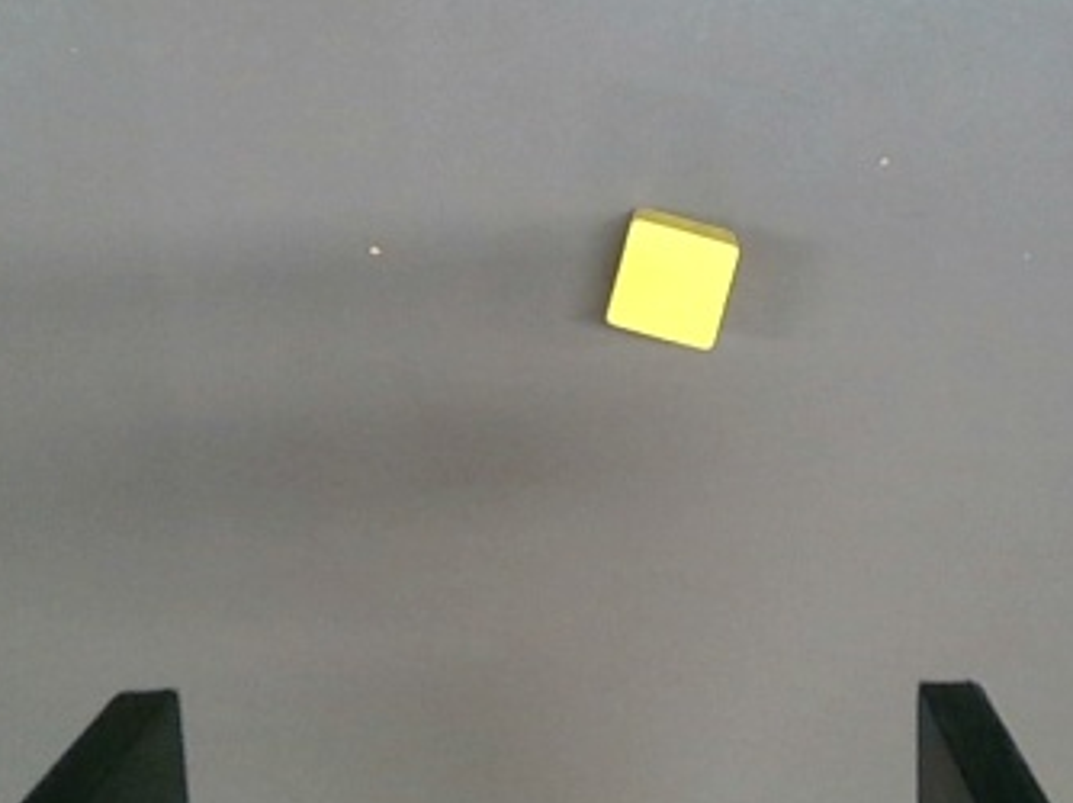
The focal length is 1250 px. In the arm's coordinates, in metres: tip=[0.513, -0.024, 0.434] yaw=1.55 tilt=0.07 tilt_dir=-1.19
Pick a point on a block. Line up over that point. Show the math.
Block: pixel (673, 284)
Where the gripper would land: (654, 262)
Gap right in the image ≈ 0.008 m
Gap up in the image ≈ -0.010 m
Image right, in the arm's axes = (cos(yaw), sin(yaw)) = (cos(1.55), sin(1.55)) = (0.021, 1.000)
Image up, in the arm's axes = (-sin(yaw), cos(yaw)) = (-1.000, 0.021)
Move = gap right × image right + gap up × image up = 0.008 × (0.021, 1.000) + (-0.010) × (-1.000, 0.021) = (0.010, 0.008) m
Goal = tip + move = (0.513, -0.024) + (0.010, 0.008) = (0.523, -0.016) m
Length of the move = √(0.010² + 0.008²) = 0.013 m
Lined up already (within 0.02 m)? 0.013 < 0.02, so yes
